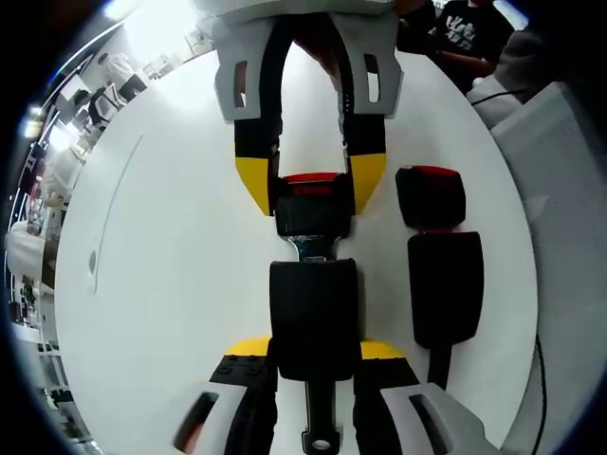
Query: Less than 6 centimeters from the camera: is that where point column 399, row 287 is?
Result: no
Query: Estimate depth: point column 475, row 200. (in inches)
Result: 5.3 inches, roughly.
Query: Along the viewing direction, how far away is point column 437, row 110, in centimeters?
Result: Point column 437, row 110 sits about 16.5 centimeters away.
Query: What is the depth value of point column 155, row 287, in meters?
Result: That's 0.138 meters.
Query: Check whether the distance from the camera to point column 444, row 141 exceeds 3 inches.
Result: yes
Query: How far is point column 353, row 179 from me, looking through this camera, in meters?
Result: The camera is 0.110 meters from point column 353, row 179.
